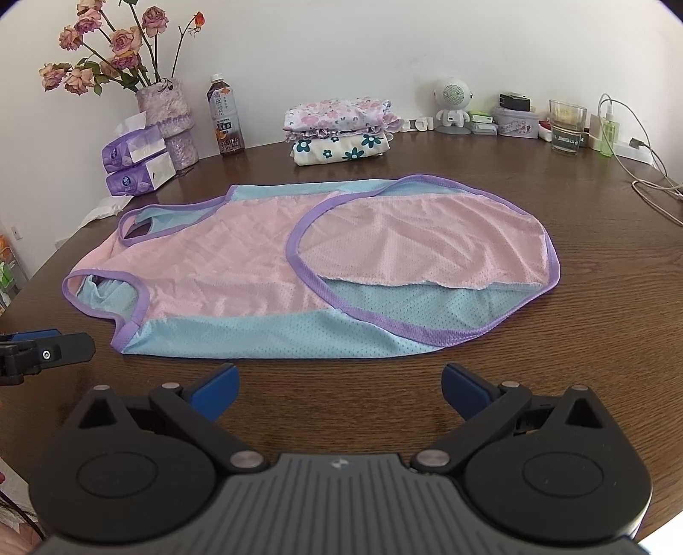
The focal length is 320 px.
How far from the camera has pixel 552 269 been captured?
225mm

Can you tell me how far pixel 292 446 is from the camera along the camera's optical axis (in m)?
0.153

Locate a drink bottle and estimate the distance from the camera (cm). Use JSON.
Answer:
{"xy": [224, 115], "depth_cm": 63.3}

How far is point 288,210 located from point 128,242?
0.780 ft

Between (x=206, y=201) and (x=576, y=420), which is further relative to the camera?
(x=206, y=201)

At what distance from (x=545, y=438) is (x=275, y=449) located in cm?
13.8

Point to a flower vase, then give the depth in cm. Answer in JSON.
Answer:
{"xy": [169, 124], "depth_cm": 60.0}

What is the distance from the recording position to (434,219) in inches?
12.29

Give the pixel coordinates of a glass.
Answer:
[566, 126]

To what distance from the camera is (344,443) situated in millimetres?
151

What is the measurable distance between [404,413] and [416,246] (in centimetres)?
15.9

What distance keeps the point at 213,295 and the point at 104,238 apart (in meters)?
0.362

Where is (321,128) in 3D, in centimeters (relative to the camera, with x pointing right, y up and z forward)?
(-3.1, 25.6, 46.6)

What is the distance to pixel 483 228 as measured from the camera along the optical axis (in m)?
0.287

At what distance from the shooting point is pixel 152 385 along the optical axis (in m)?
0.193

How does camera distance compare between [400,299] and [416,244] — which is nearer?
[400,299]

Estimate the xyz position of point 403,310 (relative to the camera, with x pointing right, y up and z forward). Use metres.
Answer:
(0.043, -0.015, 0.218)

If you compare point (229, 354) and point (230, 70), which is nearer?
point (229, 354)

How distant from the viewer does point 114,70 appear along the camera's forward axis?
0.457m

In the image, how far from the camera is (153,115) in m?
0.571
